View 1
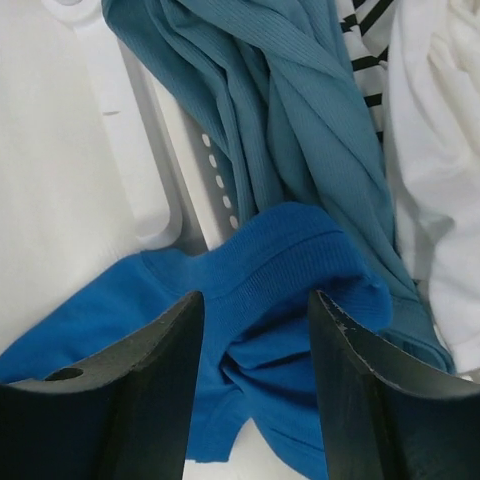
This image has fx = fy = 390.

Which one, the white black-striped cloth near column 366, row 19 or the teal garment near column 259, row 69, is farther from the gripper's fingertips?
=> the white black-striped cloth
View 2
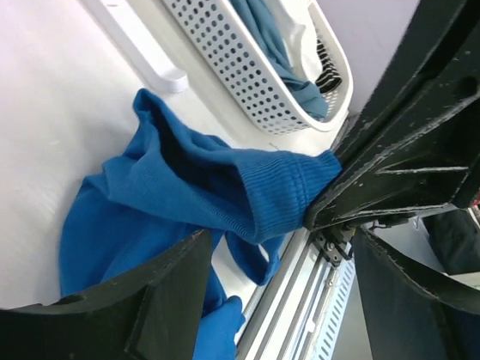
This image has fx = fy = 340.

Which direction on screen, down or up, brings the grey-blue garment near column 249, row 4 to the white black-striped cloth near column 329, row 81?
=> down
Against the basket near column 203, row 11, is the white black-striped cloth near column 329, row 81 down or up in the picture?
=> down
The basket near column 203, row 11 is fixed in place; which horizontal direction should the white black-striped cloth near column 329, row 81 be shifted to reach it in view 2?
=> left
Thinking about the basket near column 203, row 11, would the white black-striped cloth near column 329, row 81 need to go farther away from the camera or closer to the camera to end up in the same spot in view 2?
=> closer
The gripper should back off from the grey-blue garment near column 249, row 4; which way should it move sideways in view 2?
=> right
